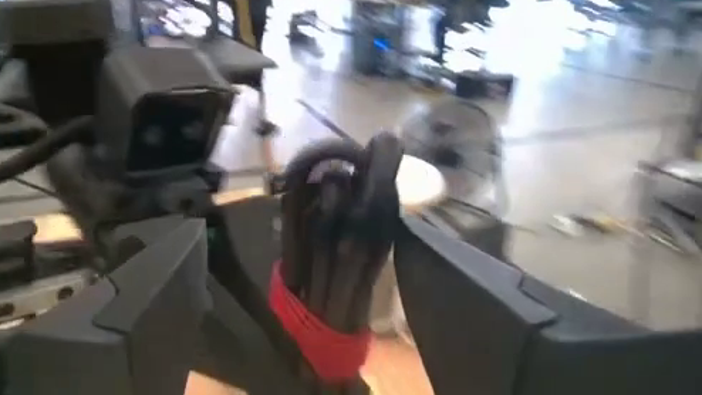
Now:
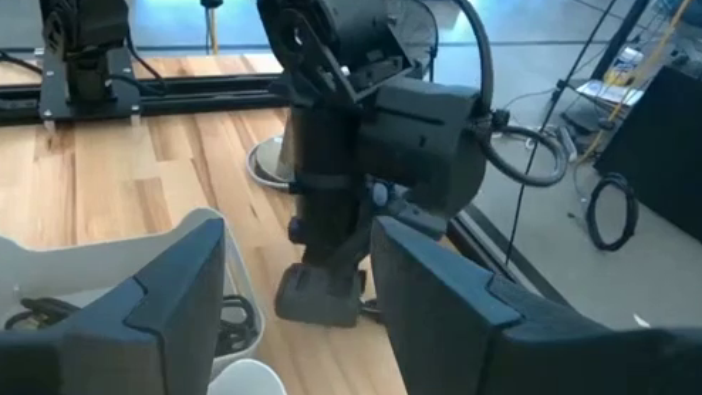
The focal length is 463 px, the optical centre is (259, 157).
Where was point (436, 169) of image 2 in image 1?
moved
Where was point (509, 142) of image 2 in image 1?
[603, 239]
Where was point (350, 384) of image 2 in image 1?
out of view
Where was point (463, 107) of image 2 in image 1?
moved
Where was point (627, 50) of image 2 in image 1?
out of view
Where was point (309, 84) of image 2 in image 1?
moved
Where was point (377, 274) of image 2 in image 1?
on the gripper
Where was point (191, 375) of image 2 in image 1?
on the gripper
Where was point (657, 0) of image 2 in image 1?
out of view
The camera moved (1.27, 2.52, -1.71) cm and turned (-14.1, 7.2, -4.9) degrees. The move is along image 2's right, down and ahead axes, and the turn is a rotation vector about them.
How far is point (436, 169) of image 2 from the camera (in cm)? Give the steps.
In image 1: it moved, so can't triangulate
Depth by eye: about 25.9 cm
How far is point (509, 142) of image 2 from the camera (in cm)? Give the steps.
In image 1: (603, 239)
Lens distortion: small
Without the rotation = (603, 239) rotated by (14.1, -7.2, 4.9) degrees = (512, 146)
Disparity in y = 146 - 142 = 4 px, too small to triangulate
Depth by eye: about 239.4 cm
